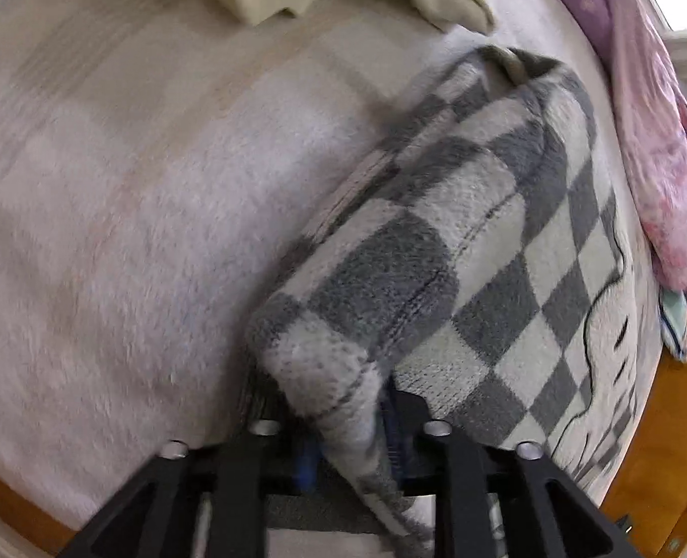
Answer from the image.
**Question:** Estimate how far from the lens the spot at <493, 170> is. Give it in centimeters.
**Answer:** 10.1 centimeters

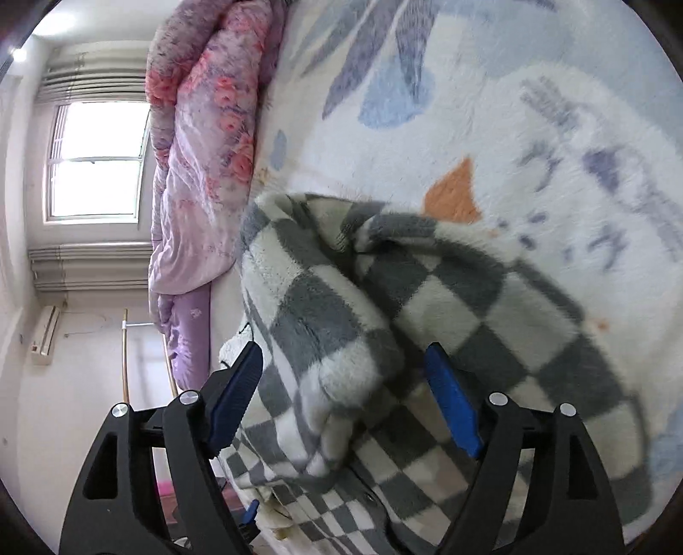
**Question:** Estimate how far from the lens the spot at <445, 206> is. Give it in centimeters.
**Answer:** 16.0 centimeters

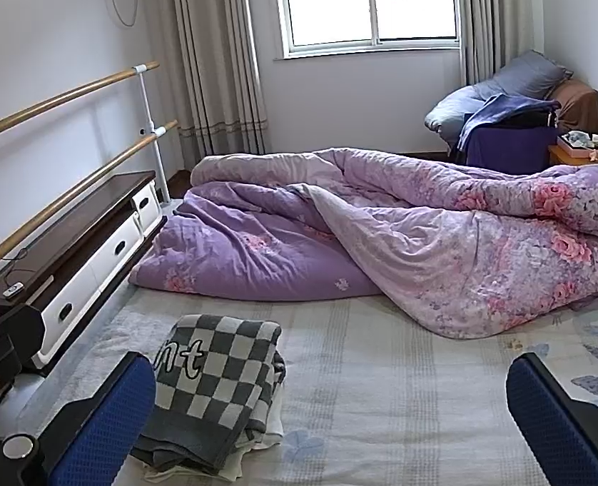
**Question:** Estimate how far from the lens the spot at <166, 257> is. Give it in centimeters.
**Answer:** 140.3 centimeters

